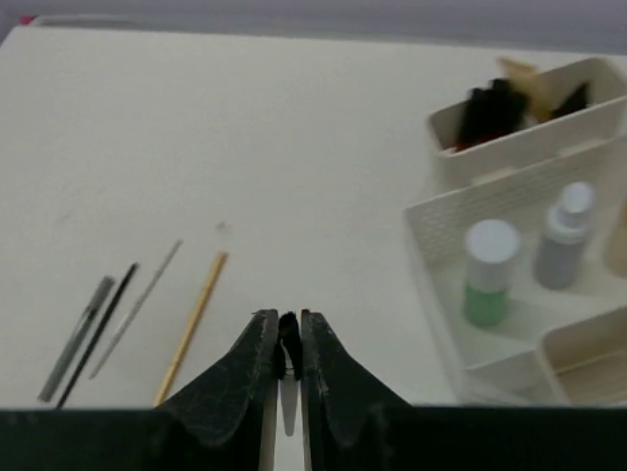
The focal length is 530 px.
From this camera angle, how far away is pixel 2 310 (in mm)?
531

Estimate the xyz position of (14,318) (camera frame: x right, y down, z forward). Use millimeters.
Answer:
(-305, 85, 523)

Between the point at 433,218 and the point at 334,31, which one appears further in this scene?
the point at 334,31

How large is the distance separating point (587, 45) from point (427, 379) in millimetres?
381

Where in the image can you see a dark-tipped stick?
(288, 402)

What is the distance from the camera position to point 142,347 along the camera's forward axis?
1.561ft

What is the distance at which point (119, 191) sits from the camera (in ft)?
1.88

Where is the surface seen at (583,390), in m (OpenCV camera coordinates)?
(0.175, 0.100, 0.349)

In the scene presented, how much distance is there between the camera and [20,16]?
2.660 ft

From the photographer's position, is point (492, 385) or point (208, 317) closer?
point (492, 385)

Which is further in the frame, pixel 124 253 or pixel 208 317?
pixel 124 253

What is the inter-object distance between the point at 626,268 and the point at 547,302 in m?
0.06

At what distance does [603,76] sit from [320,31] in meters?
0.37

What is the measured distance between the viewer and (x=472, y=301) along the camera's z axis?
380mm

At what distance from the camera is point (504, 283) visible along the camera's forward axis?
34.8 centimetres

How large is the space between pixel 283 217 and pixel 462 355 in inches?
8.11

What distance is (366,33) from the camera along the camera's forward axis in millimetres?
625

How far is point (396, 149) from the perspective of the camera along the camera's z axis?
20.44 inches
